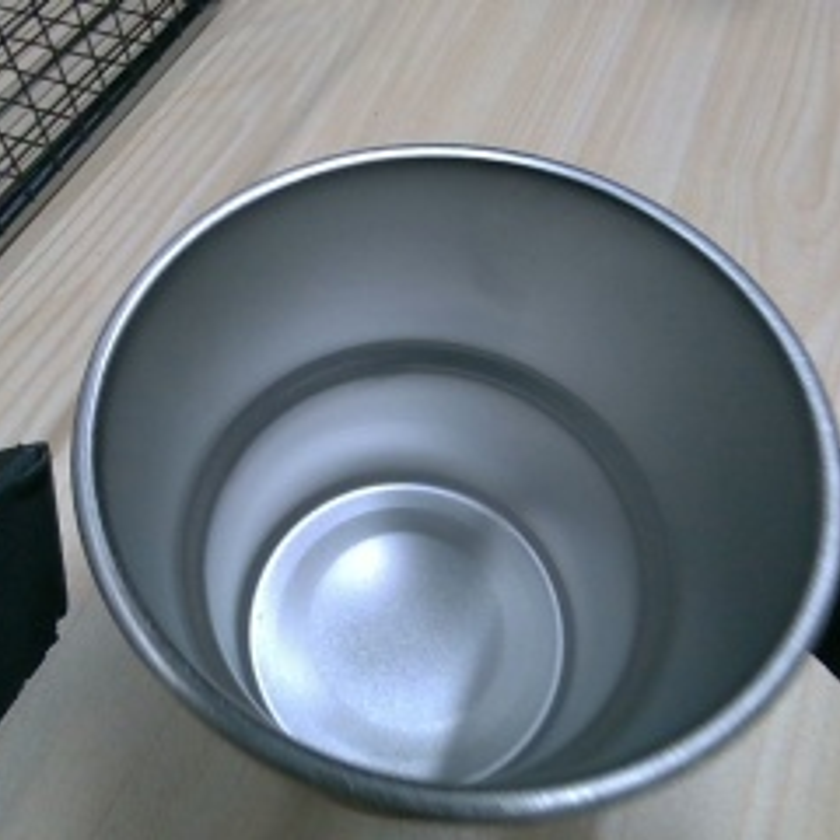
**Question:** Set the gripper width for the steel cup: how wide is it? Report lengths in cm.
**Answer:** 7.0

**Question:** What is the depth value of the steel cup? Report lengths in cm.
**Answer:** 13.7

